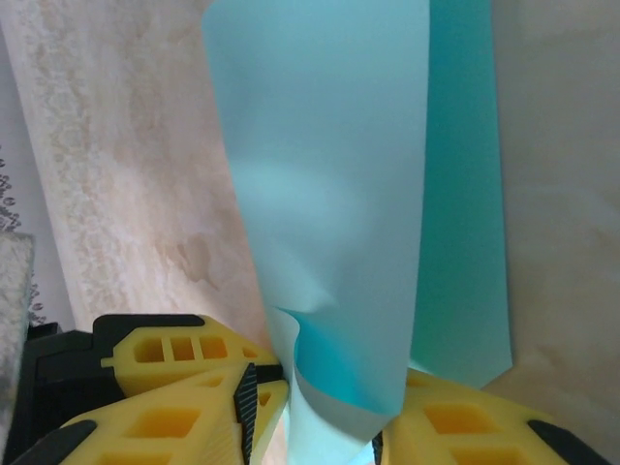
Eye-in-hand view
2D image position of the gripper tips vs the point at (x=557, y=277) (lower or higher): Lower.
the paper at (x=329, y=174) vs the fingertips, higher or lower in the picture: Higher.
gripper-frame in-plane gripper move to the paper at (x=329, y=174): Right by 0.5 cm, then up by 4.2 cm.
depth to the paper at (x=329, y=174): 10.6 cm.
